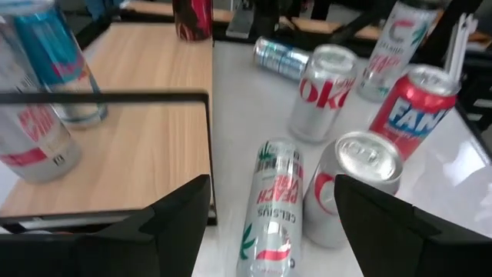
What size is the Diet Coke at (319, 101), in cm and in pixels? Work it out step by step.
Physical size ≈ 12.7 cm
Edge pixels: (305, 139), (340, 47)
Apparent size = √((340 − 305)² + (139 − 47)²) = 98 px
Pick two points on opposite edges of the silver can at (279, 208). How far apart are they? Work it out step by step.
Physical size ≈ 5.1 cm
Edge pixels: (248, 207), (301, 209)
Apparent size = √((301 − 248)² + (209 − 207)²) = 53 px
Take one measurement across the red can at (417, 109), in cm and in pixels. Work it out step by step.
Physical size ≈ 6.3 cm
Edge pixels: (392, 87), (435, 125)
Apparent size = √((435 − 392)² + (125 − 87)²) = 57 px
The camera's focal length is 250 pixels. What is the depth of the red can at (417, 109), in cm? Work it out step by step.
Depth = focal length × physical size ÷ apparent size = 250 × 6.3 ÷ 57 = 27.6 cm
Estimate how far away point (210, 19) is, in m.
0.431
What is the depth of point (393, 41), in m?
0.365
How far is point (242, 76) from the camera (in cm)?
46.5
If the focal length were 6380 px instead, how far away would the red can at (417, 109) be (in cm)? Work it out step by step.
Depth = focal length × physical size ÷ apparent size = 6380 × 6.3 ÷ 57 = 705.2 cm
